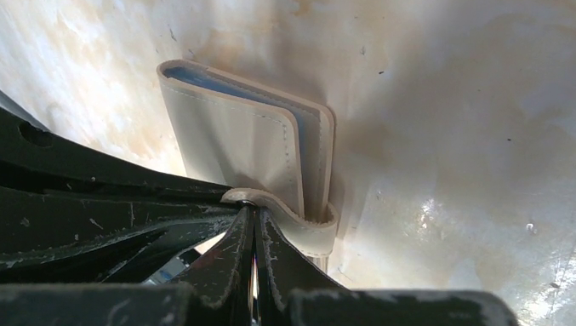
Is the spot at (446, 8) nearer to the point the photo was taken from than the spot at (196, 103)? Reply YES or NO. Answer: YES
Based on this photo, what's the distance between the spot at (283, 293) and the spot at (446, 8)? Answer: The 3D distance between the spot at (283, 293) and the spot at (446, 8) comes to 70 mm.
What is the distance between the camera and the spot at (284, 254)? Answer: Relative to the camera, the spot at (284, 254) sits at a depth of 95 mm.
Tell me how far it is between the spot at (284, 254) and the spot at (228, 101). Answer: distance from the spot at (284, 254) to the spot at (228, 101) is roughly 56 mm
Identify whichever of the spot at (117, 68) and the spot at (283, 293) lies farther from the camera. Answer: Of the spot at (117, 68) and the spot at (283, 293), the one farther from the camera is the spot at (117, 68).
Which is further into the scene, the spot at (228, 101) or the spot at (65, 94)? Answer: Of the spot at (228, 101) and the spot at (65, 94), the more remote from the camera is the spot at (65, 94).
